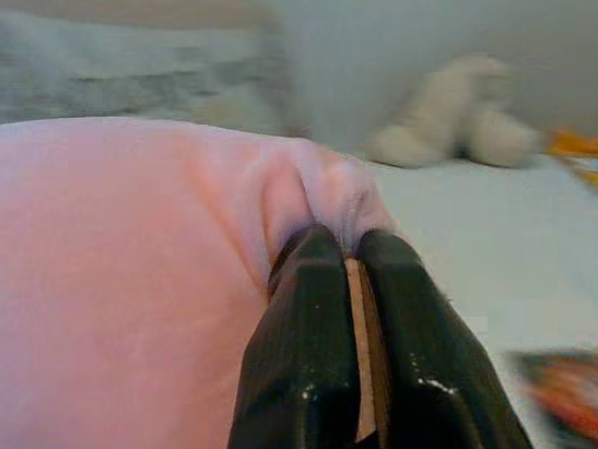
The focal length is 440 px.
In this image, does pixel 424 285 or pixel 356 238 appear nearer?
pixel 424 285

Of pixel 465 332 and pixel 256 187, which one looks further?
pixel 256 187

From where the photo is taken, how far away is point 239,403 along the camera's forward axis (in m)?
0.067

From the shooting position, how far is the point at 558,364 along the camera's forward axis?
0.472m

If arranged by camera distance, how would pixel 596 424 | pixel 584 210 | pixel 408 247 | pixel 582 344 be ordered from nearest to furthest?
1. pixel 408 247
2. pixel 596 424
3. pixel 582 344
4. pixel 584 210

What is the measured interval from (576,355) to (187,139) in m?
0.525

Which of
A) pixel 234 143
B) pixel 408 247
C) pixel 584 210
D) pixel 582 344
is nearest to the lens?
pixel 408 247

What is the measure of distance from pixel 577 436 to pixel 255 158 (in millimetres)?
434

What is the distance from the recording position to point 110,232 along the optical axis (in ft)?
0.322

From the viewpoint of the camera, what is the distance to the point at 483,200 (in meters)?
0.873

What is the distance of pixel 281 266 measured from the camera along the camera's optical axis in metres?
0.097

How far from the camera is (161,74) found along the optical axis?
76.4 centimetres

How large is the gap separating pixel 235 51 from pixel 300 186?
36.30 inches

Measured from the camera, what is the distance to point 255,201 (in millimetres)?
106

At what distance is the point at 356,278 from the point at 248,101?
0.930 m

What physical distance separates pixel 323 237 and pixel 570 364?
497 millimetres

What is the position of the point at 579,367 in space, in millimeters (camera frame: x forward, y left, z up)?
(466, -299, -152)

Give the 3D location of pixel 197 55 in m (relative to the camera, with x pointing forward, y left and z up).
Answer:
(0.850, 0.197, 0.328)

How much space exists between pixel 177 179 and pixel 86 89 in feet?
1.885

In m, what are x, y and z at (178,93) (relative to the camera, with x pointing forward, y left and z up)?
(0.796, 0.216, 0.237)

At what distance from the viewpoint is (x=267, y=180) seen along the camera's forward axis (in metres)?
0.106

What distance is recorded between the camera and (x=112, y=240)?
9.8 cm

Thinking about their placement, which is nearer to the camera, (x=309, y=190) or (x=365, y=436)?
(x=365, y=436)
